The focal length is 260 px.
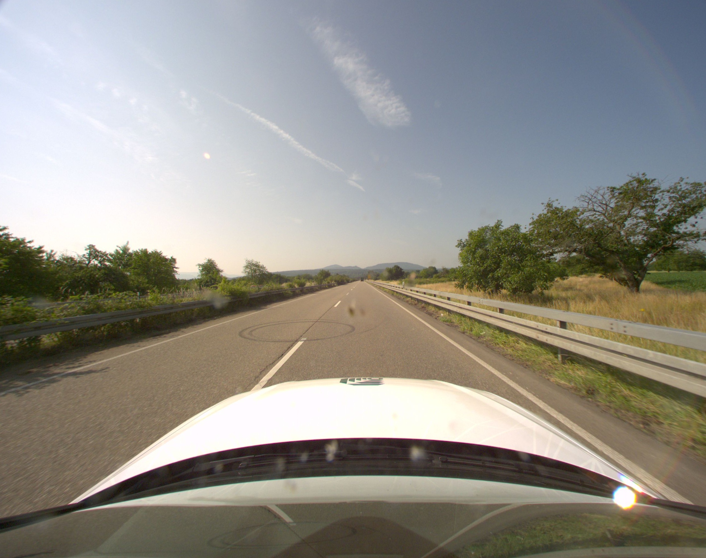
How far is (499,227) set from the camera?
77.9 feet

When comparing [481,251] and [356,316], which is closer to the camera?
[356,316]

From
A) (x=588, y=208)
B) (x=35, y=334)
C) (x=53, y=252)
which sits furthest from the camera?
(x=53, y=252)

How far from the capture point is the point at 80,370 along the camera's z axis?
481 centimetres

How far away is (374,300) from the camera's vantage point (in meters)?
19.2

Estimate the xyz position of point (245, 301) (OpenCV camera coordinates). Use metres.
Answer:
(-6.46, 1.39, 15.24)

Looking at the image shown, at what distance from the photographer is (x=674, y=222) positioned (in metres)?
20.9

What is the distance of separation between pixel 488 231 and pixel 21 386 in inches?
969

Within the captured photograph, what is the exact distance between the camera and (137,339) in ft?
24.5

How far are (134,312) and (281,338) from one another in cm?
504

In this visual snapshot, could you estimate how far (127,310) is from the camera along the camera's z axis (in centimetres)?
775

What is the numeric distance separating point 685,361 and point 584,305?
55.9 ft

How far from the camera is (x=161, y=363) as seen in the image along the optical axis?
16.7 ft

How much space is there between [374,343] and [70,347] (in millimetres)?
7559

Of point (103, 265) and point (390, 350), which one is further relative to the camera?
point (103, 265)

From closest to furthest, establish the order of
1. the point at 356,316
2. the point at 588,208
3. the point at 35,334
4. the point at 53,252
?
the point at 35,334, the point at 356,316, the point at 588,208, the point at 53,252

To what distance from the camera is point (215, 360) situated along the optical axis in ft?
16.9

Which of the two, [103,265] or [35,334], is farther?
[103,265]

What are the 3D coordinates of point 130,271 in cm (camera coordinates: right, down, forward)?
(-3157, -86, 3658)

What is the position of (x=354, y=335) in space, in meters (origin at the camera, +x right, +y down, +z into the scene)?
(-0.10, 1.57, 7.27)

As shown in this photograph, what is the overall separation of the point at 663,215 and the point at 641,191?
3.91 metres

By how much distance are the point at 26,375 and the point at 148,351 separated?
1.72 meters

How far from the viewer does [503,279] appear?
20.6 meters
